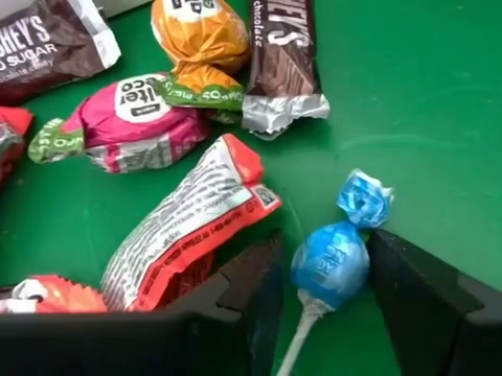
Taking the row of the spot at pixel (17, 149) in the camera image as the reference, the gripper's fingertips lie below it.
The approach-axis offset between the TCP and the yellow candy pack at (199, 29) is 23mm.
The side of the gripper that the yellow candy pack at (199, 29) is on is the left.
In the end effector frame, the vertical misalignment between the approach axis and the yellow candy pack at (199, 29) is 65mm up.
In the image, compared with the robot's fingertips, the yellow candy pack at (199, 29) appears higher.
